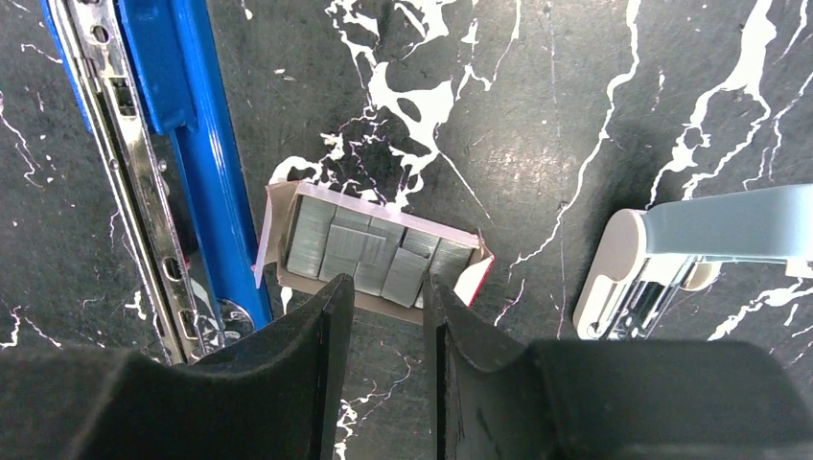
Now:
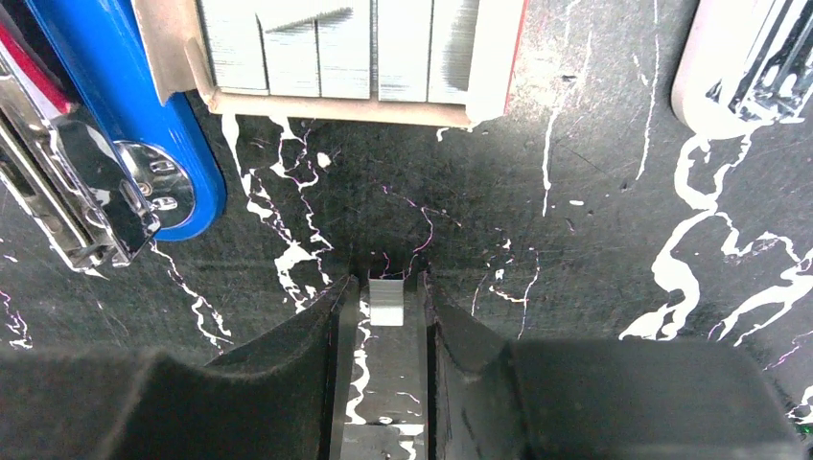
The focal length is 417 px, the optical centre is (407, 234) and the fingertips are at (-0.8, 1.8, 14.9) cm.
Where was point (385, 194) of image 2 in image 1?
[381, 345]
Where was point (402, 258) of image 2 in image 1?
[385, 385]
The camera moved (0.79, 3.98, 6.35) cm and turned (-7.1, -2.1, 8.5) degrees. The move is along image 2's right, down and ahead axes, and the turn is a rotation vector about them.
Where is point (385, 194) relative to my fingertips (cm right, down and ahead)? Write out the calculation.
Match in image 1: (381, 345)
Lens distortion: small
With the camera's turn undone = (381, 345) rotated by (7.1, 2.1, -8.5) degrees = (409, 293)
Shift in y = 293 - 194 = 99 px
Pixels from centre = 293 - 234 = 59 px
Depth = (focal length * move down - pixels from centre * move ahead) / shift = (417 * 3.98 - 59 * 6.35) / 99 = (1659.66 - 374.65) / 99 = 1285.01 / 99 = 13.0 cm
Right of the camera = (x - centre x) * depth / focal length = (385 - 407) * 13.0 / 417 = -0.7 cm
Down from the camera = (y - centre y) * depth / focal length = (194 - 234) * 13.0 / 417 = -1.2 cm
From the fingertips = (right, down, depth) - fingertips = (-0.7, -1.2, 13.0) - (-0.8, 1.8, 14.9) = (0.1, -3.0, -1.9) cm
Between the fingers? no
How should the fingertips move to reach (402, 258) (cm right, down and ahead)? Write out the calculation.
Match in image 1: (385, 385)
Lens distortion: small
With the camera's turn undone = (385, 385) rotated by (7.1, 2.1, -8.5) degrees = (419, 329)
Shift in y = 329 - 258 = 71 px
Pixels from centre = 329 - 234 = 95 px
Depth = (focal length * move down - pixels from centre * move ahead) / shift = (417 * 3.98 - 95 * 6.35) / 71 = (1659.66 - 603.25) / 71 = 1056.41 / 71 = 14.9 cm
Right of the camera = (x - centre x) * depth / focal length = (402 - 407) * 14.9 / 417 = -0.2 cm
Down from the camera = (y - centre y) * depth / focal length = (258 - 234) * 14.9 / 417 = 0.9 cm
From the fingertips = (right, down, depth) - fingertips = (-0.2, 0.9, 14.9) - (-0.8, 1.8, 14.9) = (0.6, -0.9, 0.0) cm
Between the fingers? maybe
